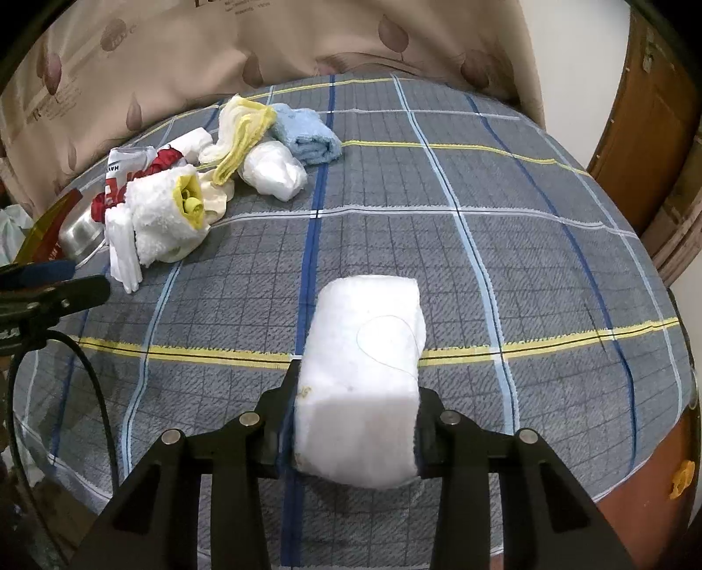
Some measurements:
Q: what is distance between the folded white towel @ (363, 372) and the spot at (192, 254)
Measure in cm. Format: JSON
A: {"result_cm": 16}
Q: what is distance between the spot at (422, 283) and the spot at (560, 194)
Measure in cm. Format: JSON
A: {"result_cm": 20}
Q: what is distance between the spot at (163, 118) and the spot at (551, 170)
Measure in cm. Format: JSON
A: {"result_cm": 70}
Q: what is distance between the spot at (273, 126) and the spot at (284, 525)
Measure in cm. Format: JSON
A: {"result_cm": 27}
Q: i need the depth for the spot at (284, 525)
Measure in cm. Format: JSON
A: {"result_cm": 9}
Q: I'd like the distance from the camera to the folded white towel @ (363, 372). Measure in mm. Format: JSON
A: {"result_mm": 86}
